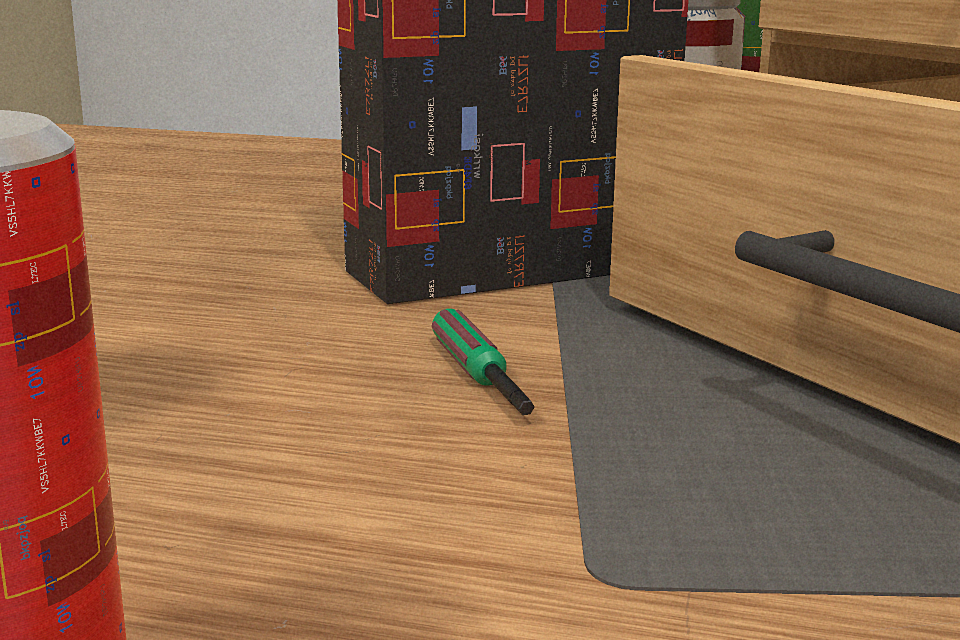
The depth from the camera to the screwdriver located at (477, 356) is 44.9 cm.
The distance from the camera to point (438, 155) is 53.5 cm.
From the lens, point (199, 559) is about 32.9 cm away.
